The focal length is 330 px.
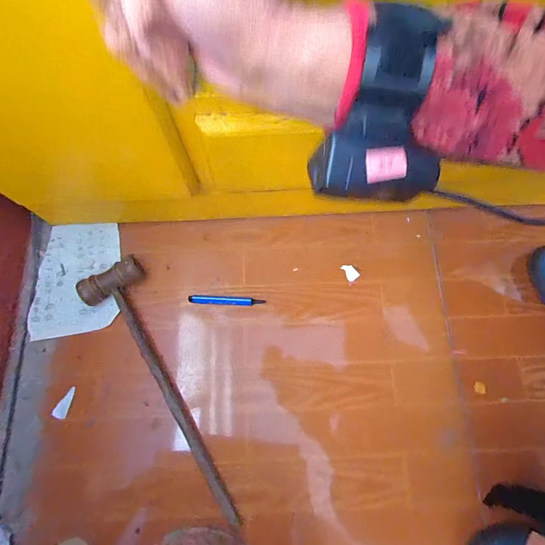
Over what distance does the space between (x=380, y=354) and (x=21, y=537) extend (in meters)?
0.53

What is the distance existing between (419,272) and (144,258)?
431mm

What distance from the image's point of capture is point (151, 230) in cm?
52.6

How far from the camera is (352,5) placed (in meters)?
0.16

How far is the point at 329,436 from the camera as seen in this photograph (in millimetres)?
458

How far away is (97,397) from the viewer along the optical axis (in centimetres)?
46.4

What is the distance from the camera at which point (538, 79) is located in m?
0.16

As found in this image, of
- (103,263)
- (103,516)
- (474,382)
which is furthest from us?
(103,263)

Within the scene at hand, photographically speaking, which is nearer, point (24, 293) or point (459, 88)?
point (459, 88)

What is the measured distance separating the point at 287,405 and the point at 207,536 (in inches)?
7.01

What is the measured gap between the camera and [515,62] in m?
0.16

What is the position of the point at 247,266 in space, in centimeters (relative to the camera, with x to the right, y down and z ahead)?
(-4.0, -1.0, 52.1)

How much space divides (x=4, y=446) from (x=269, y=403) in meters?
0.36

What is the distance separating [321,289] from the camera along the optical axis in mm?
509

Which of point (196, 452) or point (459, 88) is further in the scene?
point (196, 452)

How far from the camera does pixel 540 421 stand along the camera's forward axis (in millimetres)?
460

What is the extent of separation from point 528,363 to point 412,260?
0.724 feet

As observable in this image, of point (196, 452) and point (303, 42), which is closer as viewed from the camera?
point (303, 42)

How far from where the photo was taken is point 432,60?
16.2 cm

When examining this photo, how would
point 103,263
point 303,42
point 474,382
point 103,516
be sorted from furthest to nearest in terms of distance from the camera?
1. point 103,263
2. point 474,382
3. point 103,516
4. point 303,42

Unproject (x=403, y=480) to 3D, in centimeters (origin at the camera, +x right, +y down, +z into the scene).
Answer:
(17.7, 28.0, 44.3)

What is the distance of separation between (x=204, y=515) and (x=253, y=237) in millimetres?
389

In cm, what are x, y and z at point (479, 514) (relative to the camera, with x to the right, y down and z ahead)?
(26.5, 30.9, 42.1)
